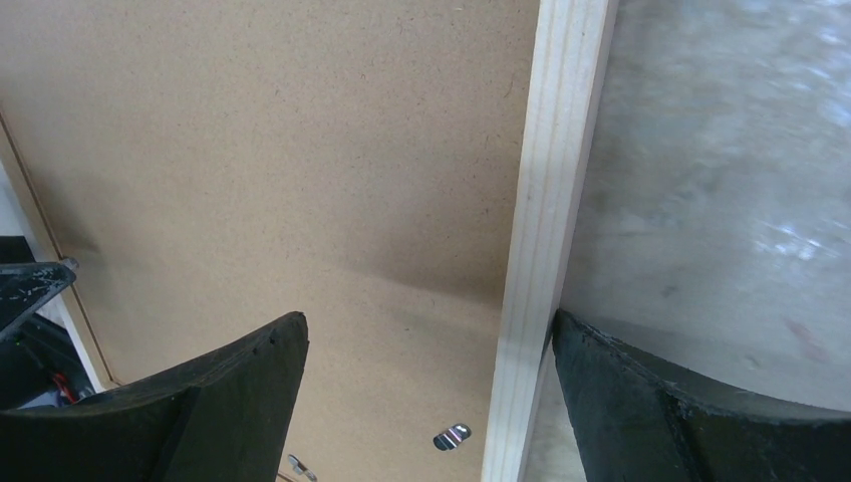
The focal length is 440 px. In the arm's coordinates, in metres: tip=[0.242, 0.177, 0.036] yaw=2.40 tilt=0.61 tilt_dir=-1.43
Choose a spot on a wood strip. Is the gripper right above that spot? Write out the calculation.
Wood strip: pixel (574, 20)
Going straight down, the gripper lands at: (446, 303)
Error right in the picture ≈ 0.034 m
Error up in the picture ≈ 0.092 m
Picture right, in the arm's axes = (cos(yaw), sin(yaw)) = (cos(2.40), sin(2.40)) = (-0.737, 0.675)
Picture up, in the arm's axes = (-sin(yaw), cos(yaw)) = (-0.675, -0.737)
Move = error right × picture right + error up × picture up = 0.034 × (-0.737, 0.675) + 0.092 × (-0.675, -0.737) = (-0.087, -0.045) m
Target = tip + move = (0.242, 0.177) + (-0.087, -0.045) = (0.155, 0.132) m
Distance to move = √((-0.087)² + (-0.045)²) = 0.098 m
Lined up (within 0.02 m)? 0.098 ≥ 0.02, so no
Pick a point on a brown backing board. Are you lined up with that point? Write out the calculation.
Brown backing board: pixel (270, 143)
Going straight down, the gripper lands at: (446, 303)
Error right in the picture ≈ -0.075 m
Error up in the picture ≈ 0.052 m
Picture right, in the arm's axes = (cos(yaw), sin(yaw)) = (cos(2.40), sin(2.40)) = (-0.737, 0.675)
Picture up, in the arm's axes = (-sin(yaw), cos(yaw)) = (-0.675, -0.737)
Move = error right × picture right + error up × picture up = -0.075 × (-0.737, 0.675) + 0.052 × (-0.675, -0.737) = (0.020, -0.089) m
Target = tip + move = (0.242, 0.177) + (0.020, -0.089) = (0.262, 0.088) m
Distance to move = √(0.020² + (-0.089)²) = 0.091 m
Lined up (within 0.02 m)? 0.091 ≥ 0.02, so no
